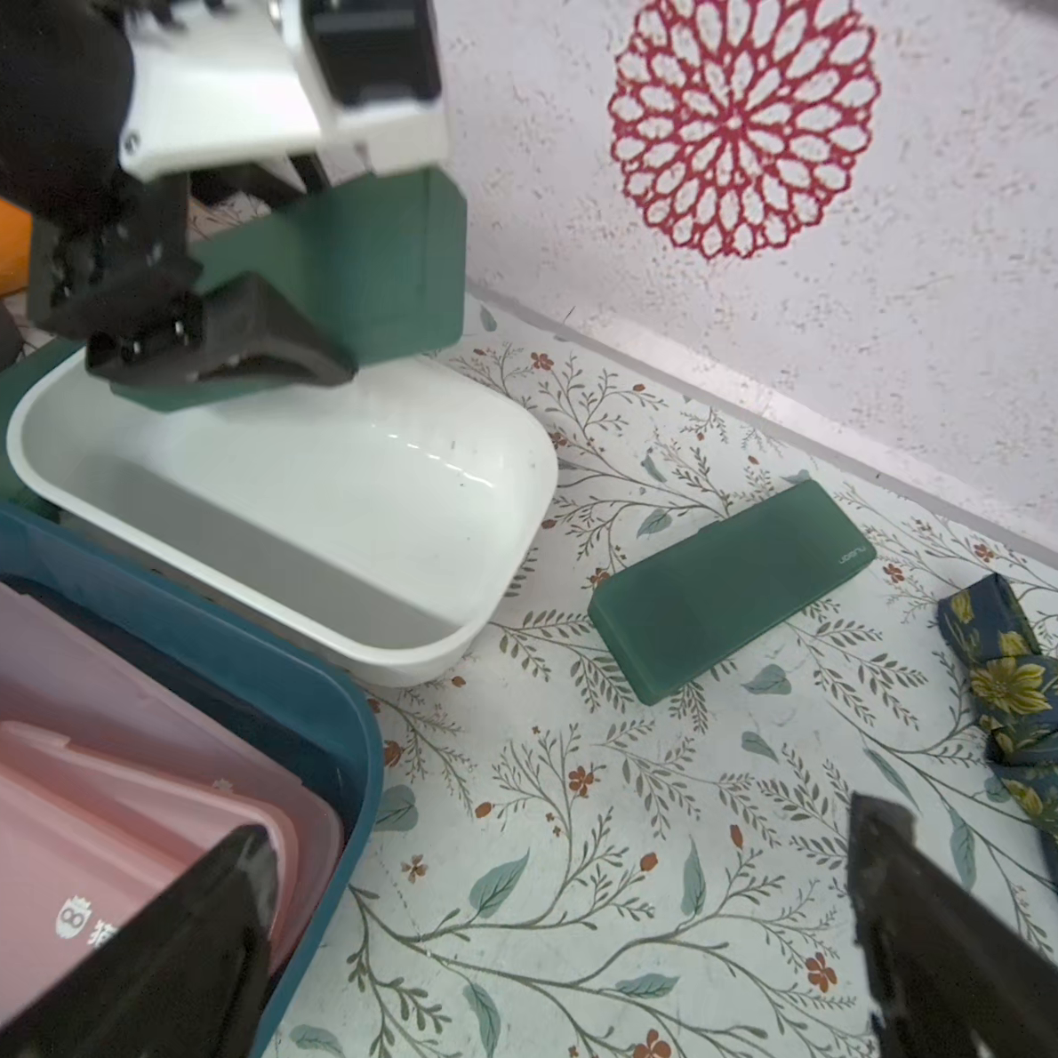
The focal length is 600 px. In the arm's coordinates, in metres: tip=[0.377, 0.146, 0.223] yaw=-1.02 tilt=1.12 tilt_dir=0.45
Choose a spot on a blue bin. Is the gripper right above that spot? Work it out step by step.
Blue bin: at (354, 740)
Where the gripper would land: (470, 953)
Gap right in the image ≈ -0.058 m
Gap up in the image ≈ 0.065 m
Image right, in the arm's axes = (cos(yaw), sin(yaw)) = (cos(-1.02), sin(-1.02)) = (0.523, -0.852)
Image up, in the arm's axes = (-sin(yaw), cos(yaw)) = (0.852, 0.523)
Move = gap right × image right + gap up × image up = -0.058 × (0.523, -0.852) + 0.065 × (0.852, 0.523) = (0.025, 0.083) m
Goal = tip + move = (0.377, 0.146) + (0.025, 0.083) = (0.402, 0.229) m
Distance to move = √(0.025² + 0.083²) = 0.087 m
Lined up (within 0.02 m)? 0.087 ≥ 0.02, so no
